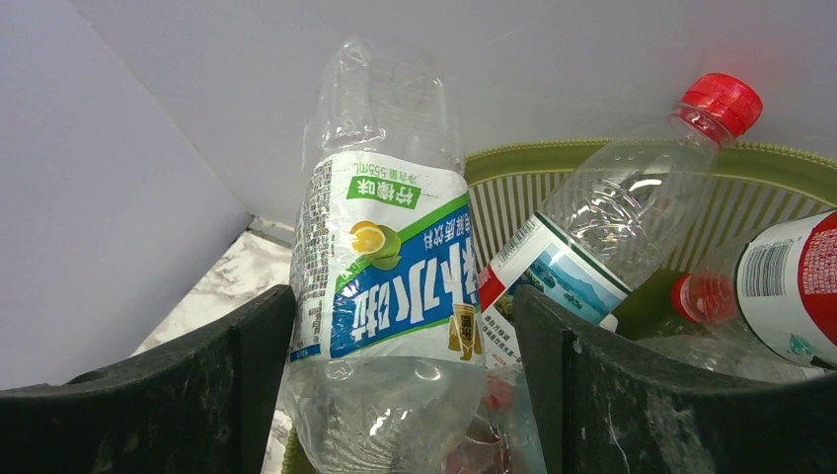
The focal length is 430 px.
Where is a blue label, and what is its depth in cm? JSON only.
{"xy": [396, 300], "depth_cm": 12.8}
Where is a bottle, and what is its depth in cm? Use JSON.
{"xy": [388, 377], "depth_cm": 12.3}
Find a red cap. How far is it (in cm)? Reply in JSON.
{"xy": [719, 94], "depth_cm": 18.2}
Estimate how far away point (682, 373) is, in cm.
7.2
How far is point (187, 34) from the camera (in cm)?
42.6
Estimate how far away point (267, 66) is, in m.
0.397
